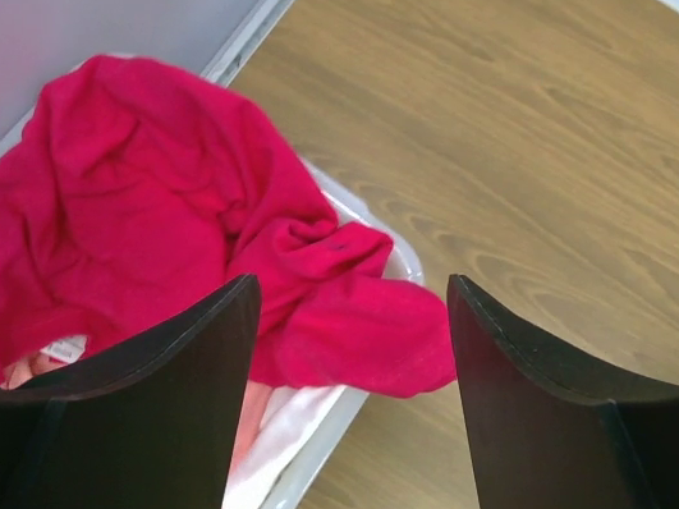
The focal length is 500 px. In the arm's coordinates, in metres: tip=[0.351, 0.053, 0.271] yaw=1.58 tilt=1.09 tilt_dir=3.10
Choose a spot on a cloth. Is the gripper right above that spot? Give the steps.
Cloth: pixel (148, 187)
Spot straight below the gripper: (336, 308)
Gap right in the image ≈ -0.125 m
Gap up in the image ≈ 0.080 m
Image right, in the arm's axes = (cos(yaw), sin(yaw)) = (cos(1.58), sin(1.58)) = (-0.009, 1.000)
Image up, in the arm's axes = (-sin(yaw), cos(yaw)) = (-1.000, -0.009)
Move = gap right * image right + gap up * image up = -0.125 * (-0.009, 1.000) + 0.080 * (-1.000, -0.009) = (-0.079, -0.126) m
Target = tip + move = (0.351, 0.053) + (-0.079, -0.126) = (0.272, -0.073) m
Length of the move = sqrt((-0.079)^2 + (-0.126)^2) = 0.149 m
Lined up (within 0.02 m)? 0.149 >= 0.02, so no
